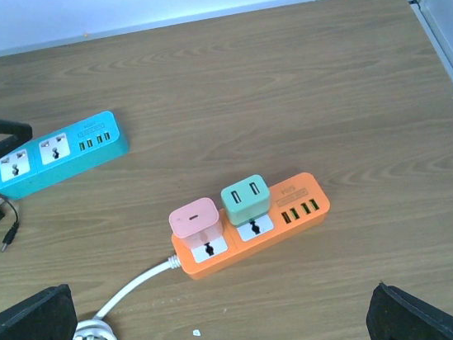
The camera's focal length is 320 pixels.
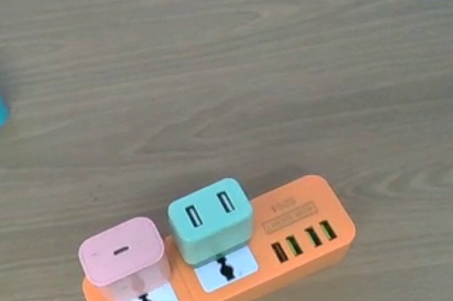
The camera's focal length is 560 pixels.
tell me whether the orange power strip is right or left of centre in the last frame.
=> Right
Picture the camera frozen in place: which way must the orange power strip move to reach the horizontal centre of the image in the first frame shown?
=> Left
